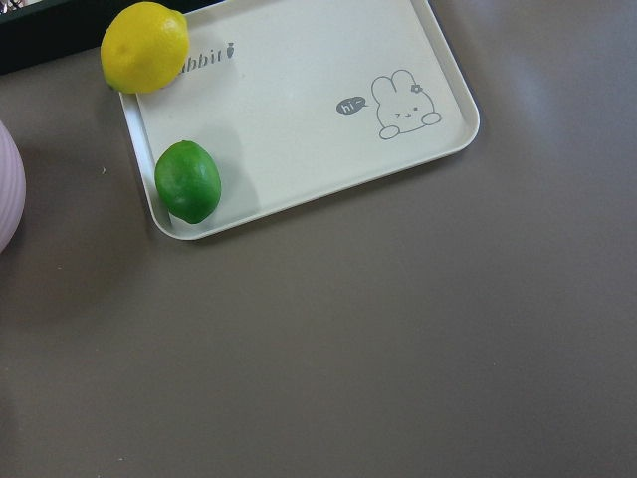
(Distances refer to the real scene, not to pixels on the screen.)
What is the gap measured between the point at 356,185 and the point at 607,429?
0.286 m

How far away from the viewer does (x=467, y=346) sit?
386 mm

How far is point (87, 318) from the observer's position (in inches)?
15.87

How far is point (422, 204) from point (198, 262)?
0.205m

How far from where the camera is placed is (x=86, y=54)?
45.8 cm

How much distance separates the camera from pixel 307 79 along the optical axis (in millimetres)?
442

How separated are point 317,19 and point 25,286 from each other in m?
0.369

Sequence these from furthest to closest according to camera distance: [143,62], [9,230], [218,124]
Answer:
[218,124] > [143,62] > [9,230]

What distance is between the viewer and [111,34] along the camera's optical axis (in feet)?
1.302

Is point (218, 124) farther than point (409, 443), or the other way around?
point (218, 124)

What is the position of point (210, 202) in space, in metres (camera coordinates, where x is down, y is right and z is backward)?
(-0.033, -0.091, -0.388)

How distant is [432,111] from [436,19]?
0.302 feet

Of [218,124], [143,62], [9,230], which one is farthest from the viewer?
[218,124]

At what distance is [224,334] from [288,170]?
0.155 metres

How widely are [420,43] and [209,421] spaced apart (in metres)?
0.393

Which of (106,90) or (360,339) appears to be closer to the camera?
(360,339)

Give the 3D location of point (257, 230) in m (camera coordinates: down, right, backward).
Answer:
(-0.010, -0.055, -0.414)

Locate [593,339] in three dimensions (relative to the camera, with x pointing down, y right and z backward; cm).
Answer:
(8.1, 22.8, -38.3)

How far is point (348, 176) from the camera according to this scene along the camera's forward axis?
1.374 ft

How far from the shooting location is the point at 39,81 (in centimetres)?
45.4

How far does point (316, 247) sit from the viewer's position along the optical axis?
0.409 m

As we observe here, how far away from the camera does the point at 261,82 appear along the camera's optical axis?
44.3 cm
